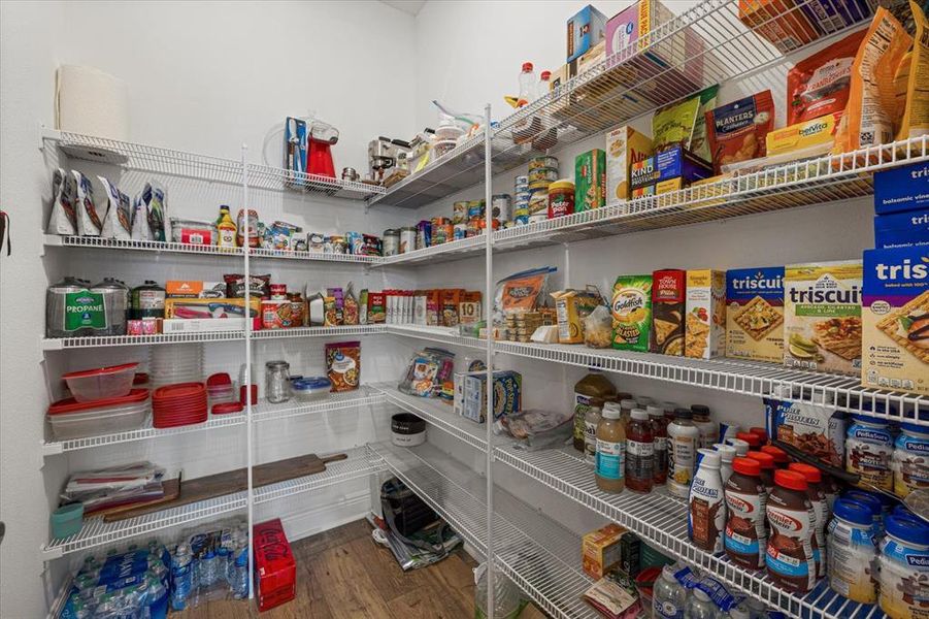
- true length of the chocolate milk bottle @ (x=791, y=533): 17.3 centimeters.
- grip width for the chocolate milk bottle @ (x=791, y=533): 5.9 centimeters.
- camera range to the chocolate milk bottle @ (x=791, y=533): 65.1 centimeters.
